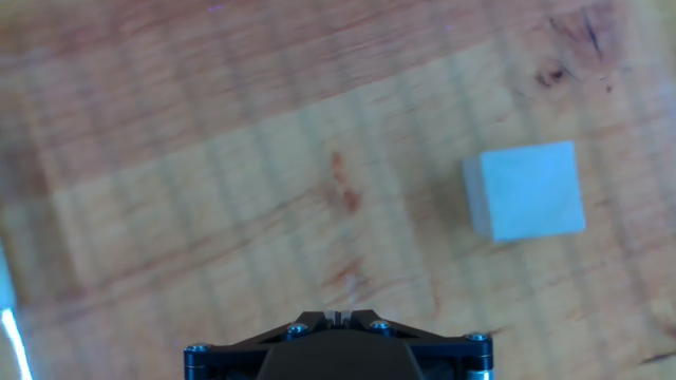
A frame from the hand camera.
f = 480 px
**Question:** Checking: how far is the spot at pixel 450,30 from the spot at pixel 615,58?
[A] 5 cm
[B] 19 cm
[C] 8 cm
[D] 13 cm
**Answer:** D

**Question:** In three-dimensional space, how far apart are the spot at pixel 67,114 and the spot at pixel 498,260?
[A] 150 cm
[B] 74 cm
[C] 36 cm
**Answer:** C

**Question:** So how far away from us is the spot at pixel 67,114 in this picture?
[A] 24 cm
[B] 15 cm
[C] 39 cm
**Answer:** C

